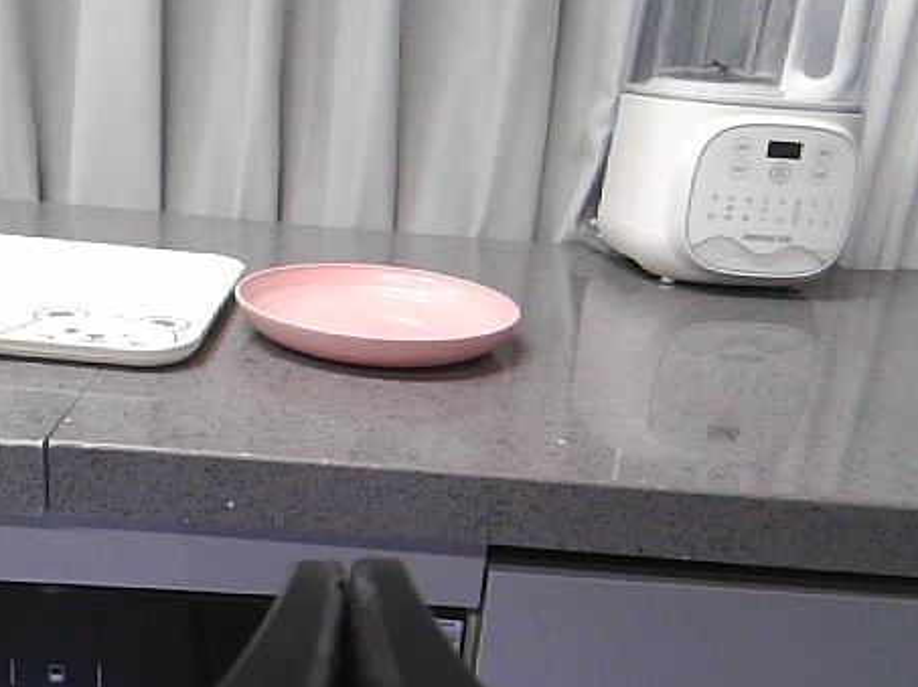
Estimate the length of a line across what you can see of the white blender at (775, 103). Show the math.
True size ≈ 20.6 cm
Opposite edges: (629, 83), (861, 116)
Size in pixels = √((861 − 629)² + (116 − 83)²) = 234 px
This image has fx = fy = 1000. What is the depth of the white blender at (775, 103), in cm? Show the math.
Depth = focal length × true size ÷ size in pixels = 1000 × 20.6 ÷ 234 = 88.0 cm
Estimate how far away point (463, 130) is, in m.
1.084
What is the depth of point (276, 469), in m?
0.498
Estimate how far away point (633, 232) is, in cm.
95.0
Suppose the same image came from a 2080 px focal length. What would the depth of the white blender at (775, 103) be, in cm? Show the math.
Depth = focal length × true size ÷ size in pixels = 2080 × 20.6 ÷ 234 = 183.1 cm
